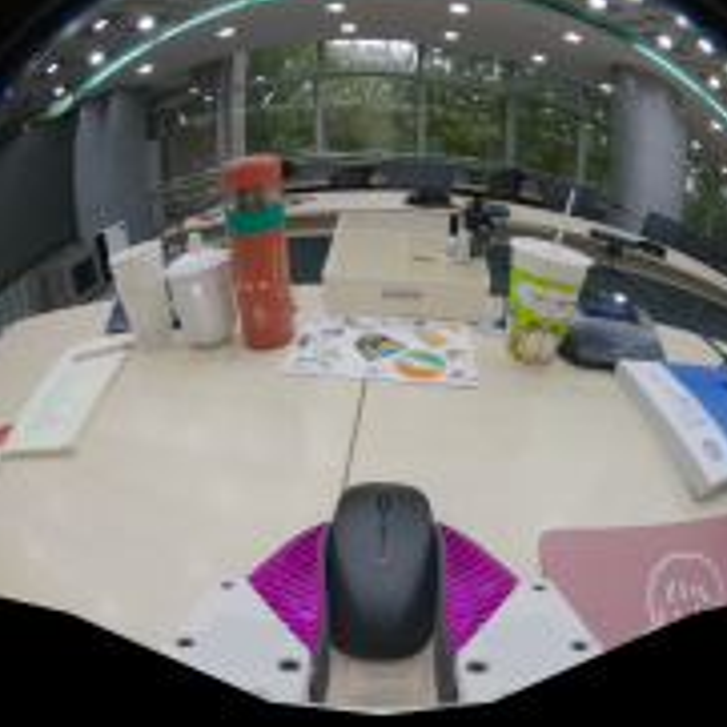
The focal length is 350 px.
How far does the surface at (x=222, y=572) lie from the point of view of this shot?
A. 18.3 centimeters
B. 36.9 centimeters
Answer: A. 18.3 centimeters
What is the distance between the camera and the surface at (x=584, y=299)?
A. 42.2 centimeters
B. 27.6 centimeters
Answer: A. 42.2 centimeters
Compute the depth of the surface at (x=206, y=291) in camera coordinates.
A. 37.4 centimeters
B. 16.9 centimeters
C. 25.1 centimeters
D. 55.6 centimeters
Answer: A. 37.4 centimeters
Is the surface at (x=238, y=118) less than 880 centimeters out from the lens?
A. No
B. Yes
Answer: B. Yes
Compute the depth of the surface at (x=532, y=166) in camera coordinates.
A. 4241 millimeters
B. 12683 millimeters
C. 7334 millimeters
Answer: A. 4241 millimeters
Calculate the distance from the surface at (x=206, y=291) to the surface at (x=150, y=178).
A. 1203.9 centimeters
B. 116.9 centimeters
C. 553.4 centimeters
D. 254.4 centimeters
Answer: C. 553.4 centimeters
